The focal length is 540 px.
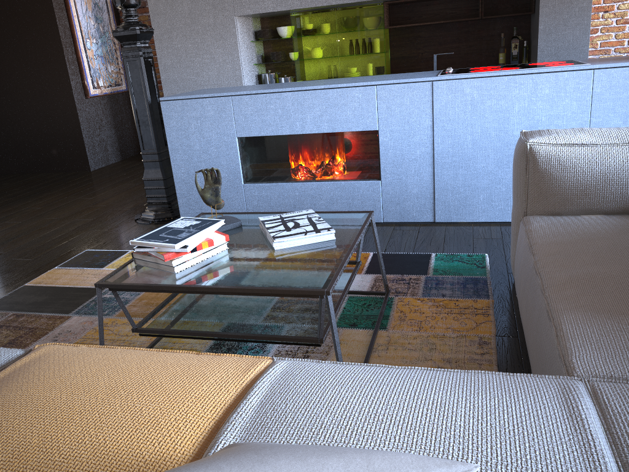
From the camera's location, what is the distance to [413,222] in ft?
10.7

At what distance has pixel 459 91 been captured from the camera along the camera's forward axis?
2941mm

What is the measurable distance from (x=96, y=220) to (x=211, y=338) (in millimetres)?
2610

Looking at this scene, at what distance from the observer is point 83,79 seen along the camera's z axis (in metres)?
5.81

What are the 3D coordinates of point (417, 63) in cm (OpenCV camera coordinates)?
(109, -186, 578)

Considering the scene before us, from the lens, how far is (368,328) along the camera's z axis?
6.89 ft

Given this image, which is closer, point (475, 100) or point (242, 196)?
point (475, 100)

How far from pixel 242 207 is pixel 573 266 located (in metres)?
2.30

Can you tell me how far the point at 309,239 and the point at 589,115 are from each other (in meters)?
1.83

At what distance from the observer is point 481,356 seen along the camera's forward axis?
1.85m

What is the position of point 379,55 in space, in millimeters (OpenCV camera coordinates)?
(653, -1860, 5493)

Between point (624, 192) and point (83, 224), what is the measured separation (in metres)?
3.40

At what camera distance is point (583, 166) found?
6.45 ft

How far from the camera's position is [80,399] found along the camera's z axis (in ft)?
3.62

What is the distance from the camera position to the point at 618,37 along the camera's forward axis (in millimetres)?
5228

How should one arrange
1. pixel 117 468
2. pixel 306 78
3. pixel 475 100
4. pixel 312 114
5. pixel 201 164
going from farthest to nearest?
pixel 306 78, pixel 201 164, pixel 312 114, pixel 475 100, pixel 117 468

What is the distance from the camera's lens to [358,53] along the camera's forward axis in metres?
5.54

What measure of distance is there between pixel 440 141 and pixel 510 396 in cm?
223

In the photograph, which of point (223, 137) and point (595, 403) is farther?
point (223, 137)

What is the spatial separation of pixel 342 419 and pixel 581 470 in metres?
0.38

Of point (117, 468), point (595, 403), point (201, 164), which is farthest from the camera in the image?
point (201, 164)

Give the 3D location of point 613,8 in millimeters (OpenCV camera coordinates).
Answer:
(2836, -2189, 5159)

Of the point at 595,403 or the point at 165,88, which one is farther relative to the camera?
the point at 165,88
